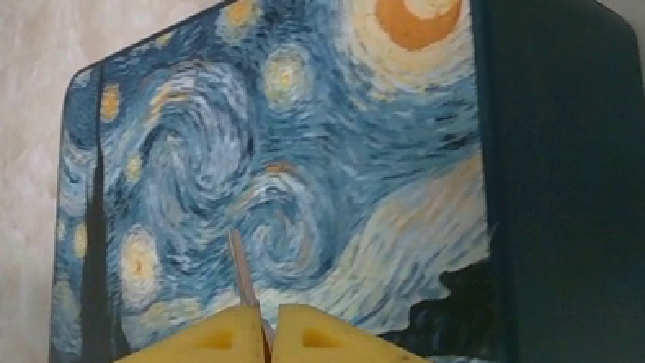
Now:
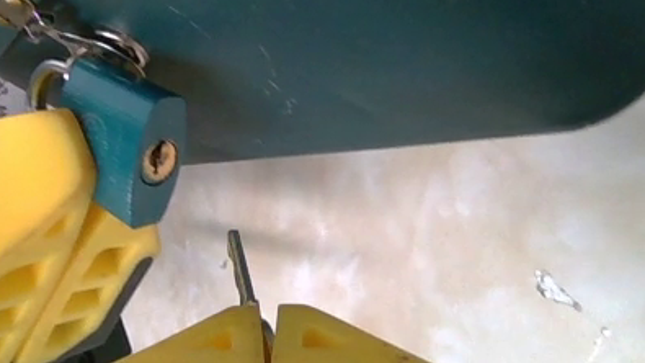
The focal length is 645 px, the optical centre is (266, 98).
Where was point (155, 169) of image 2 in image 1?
out of view
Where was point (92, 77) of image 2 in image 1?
out of view
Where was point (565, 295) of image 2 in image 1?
out of view
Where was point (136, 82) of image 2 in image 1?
out of view
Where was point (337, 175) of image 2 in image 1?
out of view
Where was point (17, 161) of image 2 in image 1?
out of view
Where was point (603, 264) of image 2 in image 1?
out of view
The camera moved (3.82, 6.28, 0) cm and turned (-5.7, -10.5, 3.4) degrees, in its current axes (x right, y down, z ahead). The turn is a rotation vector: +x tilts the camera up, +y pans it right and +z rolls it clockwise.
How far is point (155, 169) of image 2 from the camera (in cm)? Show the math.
In image 1: out of view, so can't triangulate
Depth ≈ 11.4 cm
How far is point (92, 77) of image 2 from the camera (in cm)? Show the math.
In image 1: out of view, so can't triangulate
Depth ≈ 11.6 cm
